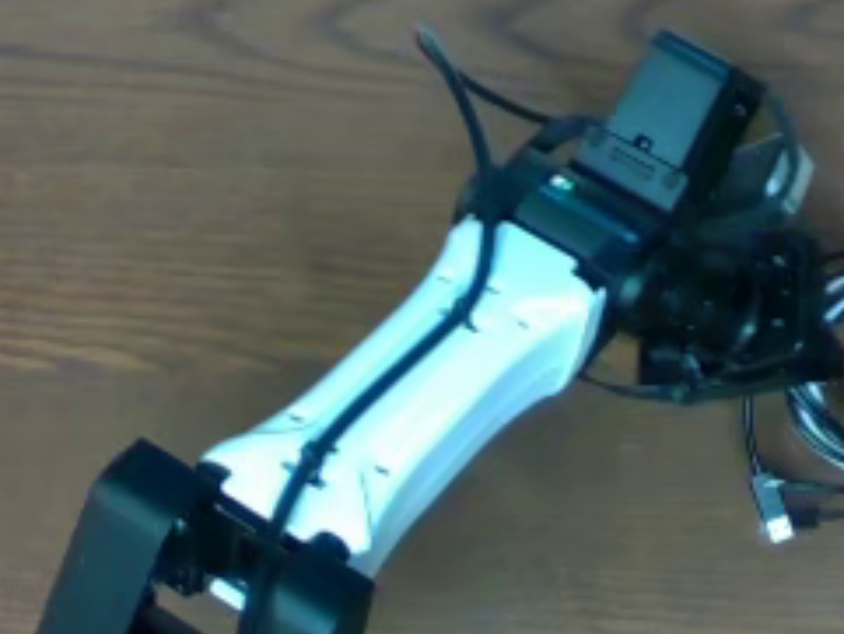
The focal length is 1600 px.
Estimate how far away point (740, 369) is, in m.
0.76
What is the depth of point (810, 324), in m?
0.73
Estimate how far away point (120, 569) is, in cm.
49.2
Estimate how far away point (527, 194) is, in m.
0.62
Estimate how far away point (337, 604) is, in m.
0.48
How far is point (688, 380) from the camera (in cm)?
77.8
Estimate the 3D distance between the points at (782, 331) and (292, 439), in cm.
30.2
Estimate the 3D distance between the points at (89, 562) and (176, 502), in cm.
3.4
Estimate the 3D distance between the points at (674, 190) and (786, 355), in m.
0.11
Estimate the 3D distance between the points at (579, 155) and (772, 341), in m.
0.14
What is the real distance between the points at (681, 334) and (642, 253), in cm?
11.5
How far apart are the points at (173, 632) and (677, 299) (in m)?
0.29
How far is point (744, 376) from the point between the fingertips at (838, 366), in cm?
8.8
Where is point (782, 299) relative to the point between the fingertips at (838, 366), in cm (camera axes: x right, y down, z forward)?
-4.5, -2.5, -9.1
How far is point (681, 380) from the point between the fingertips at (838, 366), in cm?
10.5
